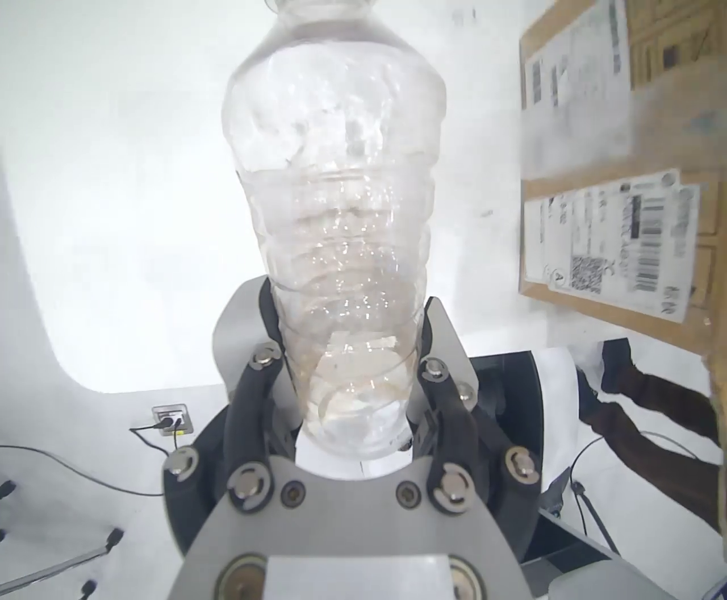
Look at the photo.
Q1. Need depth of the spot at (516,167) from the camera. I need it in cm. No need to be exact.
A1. 25

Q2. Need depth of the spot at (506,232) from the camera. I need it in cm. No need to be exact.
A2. 26

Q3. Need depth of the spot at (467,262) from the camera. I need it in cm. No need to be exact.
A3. 27

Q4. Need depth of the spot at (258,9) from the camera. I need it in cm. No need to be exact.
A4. 19

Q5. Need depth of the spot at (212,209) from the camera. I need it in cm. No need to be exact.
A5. 23

